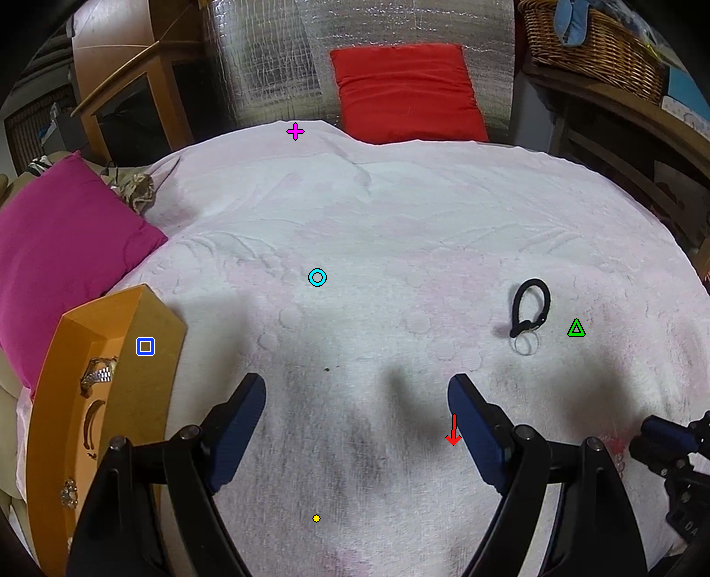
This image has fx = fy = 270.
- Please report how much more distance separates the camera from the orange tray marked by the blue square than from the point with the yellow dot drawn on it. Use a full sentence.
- With the point with the yellow dot drawn on it set to zero depth, the orange tray marked by the blue square sits at 3.8 cm.
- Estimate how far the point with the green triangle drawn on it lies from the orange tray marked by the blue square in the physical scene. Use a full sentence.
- The orange tray marked by the blue square and the point with the green triangle drawn on it sit about 33.8 cm from each other.
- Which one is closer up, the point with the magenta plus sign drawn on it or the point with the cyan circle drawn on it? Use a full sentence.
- Comparing the point with the magenta plus sign drawn on it and the point with the cyan circle drawn on it, the smaller distance from the camera belongs to the point with the cyan circle drawn on it.
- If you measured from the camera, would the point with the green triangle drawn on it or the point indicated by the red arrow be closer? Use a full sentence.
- Out of the point with the green triangle drawn on it and the point indicated by the red arrow, closest to the camera is the point indicated by the red arrow.
